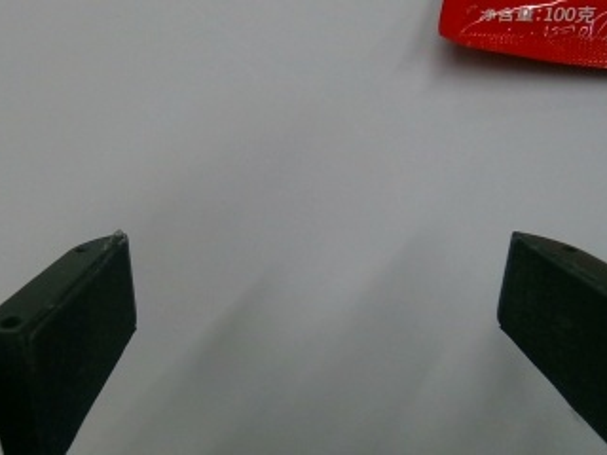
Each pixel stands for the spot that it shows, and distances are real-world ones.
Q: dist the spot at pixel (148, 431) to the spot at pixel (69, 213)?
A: Around 89 mm.
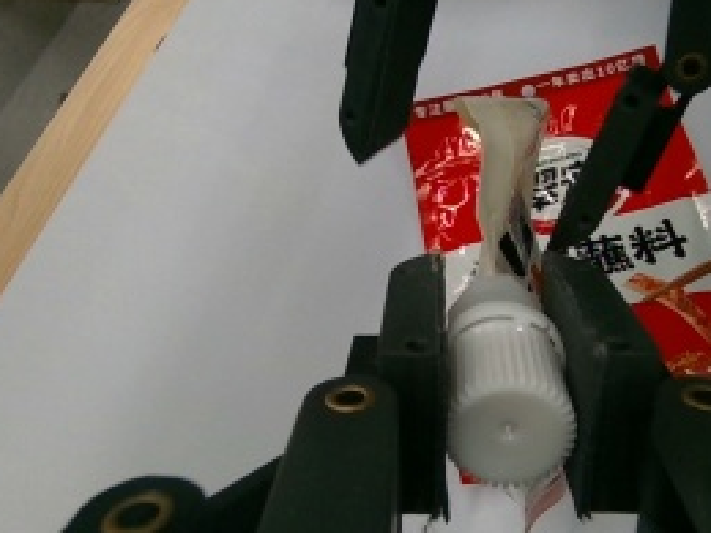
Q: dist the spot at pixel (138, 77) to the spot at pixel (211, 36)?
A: Around 81 mm.
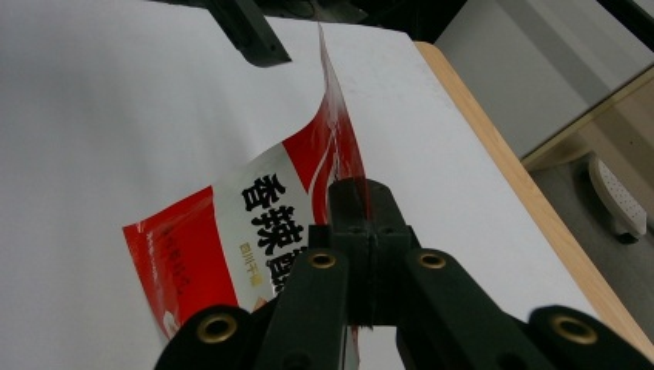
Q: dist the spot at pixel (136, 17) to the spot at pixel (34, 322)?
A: Around 291 mm.
